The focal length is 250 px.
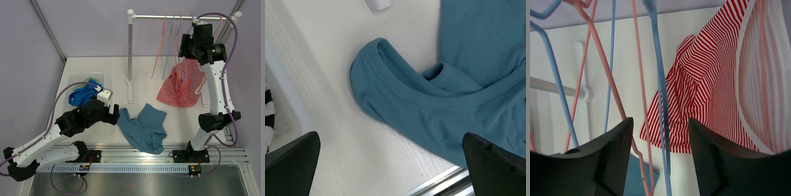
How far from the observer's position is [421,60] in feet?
1.241

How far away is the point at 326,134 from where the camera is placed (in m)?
0.350

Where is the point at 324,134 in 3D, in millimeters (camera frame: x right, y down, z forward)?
(-101, 52, 350)

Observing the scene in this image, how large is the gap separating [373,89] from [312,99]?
9.0cm

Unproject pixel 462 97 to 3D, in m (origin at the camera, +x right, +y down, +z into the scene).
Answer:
(0.095, -0.001, 0.349)

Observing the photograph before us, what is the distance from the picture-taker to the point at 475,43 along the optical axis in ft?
1.245

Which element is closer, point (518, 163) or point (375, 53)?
point (518, 163)

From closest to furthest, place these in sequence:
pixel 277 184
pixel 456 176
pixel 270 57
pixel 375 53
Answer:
1. pixel 277 184
2. pixel 270 57
3. pixel 375 53
4. pixel 456 176

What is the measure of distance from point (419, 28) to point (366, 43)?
86 mm

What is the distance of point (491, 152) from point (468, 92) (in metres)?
0.254

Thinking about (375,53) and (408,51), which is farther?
(408,51)

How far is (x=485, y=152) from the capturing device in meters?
0.117

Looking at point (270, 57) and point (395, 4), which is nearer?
point (270, 57)

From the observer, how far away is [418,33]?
0.384 meters

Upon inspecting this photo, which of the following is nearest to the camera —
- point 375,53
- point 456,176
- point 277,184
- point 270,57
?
point 277,184

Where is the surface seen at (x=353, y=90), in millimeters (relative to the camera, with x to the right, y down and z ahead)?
(-59, -11, 345)

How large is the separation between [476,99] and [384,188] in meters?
0.184

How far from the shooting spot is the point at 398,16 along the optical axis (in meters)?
0.384

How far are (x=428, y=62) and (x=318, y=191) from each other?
0.248 meters

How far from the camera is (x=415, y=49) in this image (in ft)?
1.246

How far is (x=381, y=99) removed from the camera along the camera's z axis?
0.344m

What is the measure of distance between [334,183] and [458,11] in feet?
1.051

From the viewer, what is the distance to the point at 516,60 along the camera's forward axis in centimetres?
36.8
